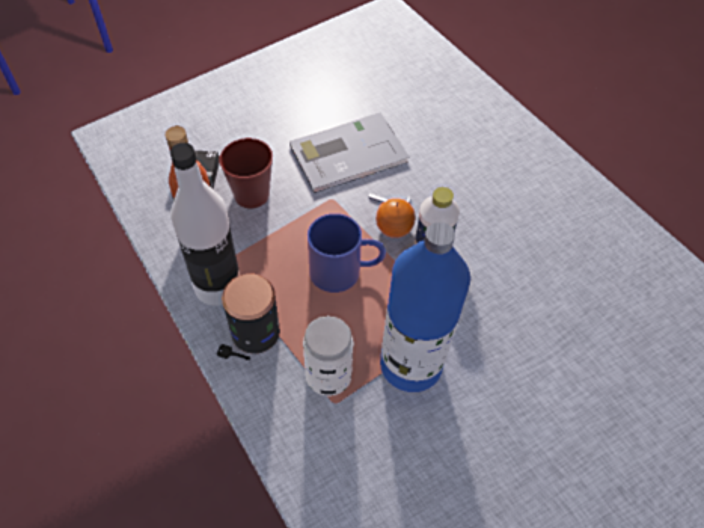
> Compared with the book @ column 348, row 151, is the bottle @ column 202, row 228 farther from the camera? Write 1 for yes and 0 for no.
0
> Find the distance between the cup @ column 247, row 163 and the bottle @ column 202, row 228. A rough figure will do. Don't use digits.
thirty centimetres
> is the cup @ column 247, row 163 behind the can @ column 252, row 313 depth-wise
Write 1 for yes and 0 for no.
1
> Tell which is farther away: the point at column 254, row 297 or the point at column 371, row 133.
the point at column 371, row 133
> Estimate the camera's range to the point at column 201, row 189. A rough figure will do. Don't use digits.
eighty-four centimetres
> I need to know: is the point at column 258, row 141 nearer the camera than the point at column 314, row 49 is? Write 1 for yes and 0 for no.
1
